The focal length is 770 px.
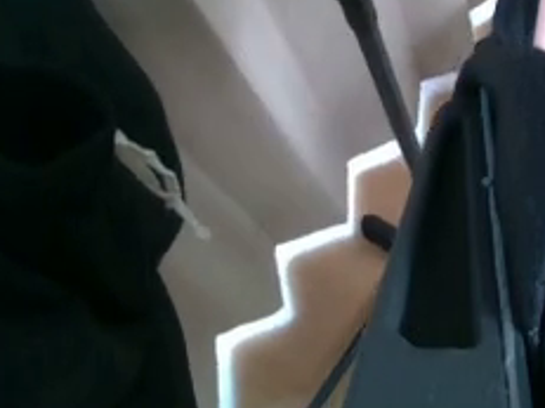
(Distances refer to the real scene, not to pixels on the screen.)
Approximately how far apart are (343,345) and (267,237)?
239mm

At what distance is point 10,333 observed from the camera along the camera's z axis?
0.369 meters

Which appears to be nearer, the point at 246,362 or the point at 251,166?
the point at 251,166

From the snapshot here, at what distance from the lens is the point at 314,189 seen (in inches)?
48.85

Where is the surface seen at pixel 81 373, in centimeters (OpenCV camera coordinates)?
(-8.6, 7.9, 39.4)

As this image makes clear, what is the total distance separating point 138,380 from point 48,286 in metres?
0.077

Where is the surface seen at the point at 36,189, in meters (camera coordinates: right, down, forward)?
(-0.103, -0.007, 0.377)

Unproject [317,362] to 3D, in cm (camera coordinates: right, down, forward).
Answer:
(8.1, 26.4, 131.1)

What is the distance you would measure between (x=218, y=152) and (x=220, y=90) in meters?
0.100

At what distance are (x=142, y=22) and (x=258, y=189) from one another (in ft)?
1.269

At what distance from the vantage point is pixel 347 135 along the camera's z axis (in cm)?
120.9

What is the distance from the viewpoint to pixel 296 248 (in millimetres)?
1310

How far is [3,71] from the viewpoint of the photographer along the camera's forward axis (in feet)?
1.408

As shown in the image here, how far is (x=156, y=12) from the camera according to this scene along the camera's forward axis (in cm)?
80.2

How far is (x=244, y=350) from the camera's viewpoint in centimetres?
136.3

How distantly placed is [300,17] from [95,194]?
0.621 m

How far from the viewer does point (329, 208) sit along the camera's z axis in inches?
51.40

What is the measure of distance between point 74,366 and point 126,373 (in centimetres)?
3.9

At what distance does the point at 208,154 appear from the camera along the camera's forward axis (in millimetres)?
1006
